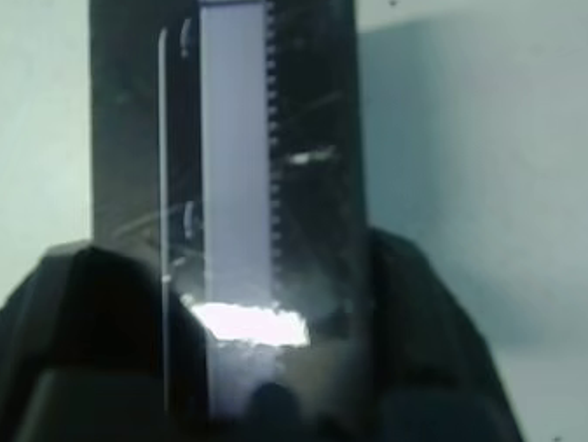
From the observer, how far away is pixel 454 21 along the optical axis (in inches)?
5.48

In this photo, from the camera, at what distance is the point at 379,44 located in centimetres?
14.3

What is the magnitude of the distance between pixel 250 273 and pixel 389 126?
66 mm

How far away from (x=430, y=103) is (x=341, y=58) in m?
0.044

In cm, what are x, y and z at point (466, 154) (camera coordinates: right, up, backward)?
(4.3, 1.6, -13.8)

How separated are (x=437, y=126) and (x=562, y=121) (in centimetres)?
2.8

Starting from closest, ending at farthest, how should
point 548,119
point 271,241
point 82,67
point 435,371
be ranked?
point 435,371, point 271,241, point 548,119, point 82,67

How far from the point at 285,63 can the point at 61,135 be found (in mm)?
91

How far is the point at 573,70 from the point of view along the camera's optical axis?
0.134m

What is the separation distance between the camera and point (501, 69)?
5.39 inches

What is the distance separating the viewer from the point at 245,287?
9.5cm

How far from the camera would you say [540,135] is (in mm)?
135

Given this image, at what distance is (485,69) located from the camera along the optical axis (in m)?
0.138

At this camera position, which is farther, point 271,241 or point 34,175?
point 34,175

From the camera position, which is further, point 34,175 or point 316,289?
point 34,175

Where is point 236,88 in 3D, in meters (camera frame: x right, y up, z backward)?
(-0.012, 0.026, -0.106)

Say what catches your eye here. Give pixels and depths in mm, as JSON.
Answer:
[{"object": "lid", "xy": [227, 130], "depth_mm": 104}]

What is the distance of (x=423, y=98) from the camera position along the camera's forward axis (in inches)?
5.53
